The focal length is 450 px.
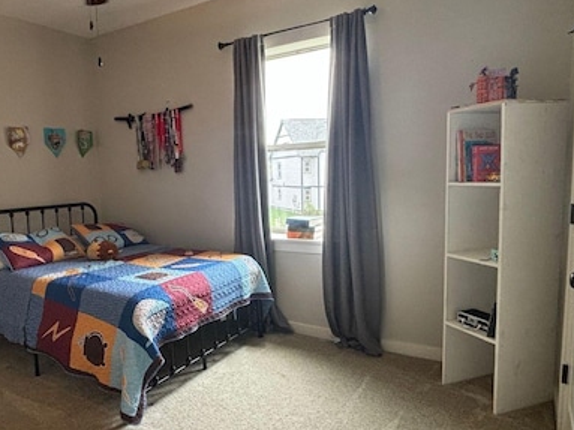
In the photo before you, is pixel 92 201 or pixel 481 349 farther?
pixel 92 201

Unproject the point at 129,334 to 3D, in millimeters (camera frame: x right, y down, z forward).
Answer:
(-818, 622, 2212)

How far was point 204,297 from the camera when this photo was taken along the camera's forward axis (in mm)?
2708

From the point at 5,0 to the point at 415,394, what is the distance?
4.00 m

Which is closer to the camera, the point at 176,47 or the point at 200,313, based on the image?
the point at 200,313

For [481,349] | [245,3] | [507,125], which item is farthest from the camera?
[245,3]

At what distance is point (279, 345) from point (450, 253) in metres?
1.36

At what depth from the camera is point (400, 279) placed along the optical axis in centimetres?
315

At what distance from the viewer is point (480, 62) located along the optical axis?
2.83 meters

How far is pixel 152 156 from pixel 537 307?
10.1ft

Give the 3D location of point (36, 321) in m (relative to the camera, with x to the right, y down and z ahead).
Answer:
(-1.57, 0.67, 2.60)

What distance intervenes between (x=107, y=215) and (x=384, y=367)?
302 centimetres

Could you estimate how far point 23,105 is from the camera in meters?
3.65

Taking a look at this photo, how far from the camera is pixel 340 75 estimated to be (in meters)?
3.08

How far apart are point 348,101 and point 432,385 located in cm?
182

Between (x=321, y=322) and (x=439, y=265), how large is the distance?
96 centimetres

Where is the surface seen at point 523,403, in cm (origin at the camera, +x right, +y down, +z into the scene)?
(121, 99, 251)

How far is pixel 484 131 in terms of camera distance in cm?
270

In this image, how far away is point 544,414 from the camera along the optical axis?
2.45m

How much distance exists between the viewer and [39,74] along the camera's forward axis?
3800mm

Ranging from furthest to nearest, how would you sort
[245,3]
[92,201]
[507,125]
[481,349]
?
[92,201] > [245,3] > [481,349] > [507,125]

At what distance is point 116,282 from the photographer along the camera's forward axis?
255cm

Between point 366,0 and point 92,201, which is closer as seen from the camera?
point 366,0
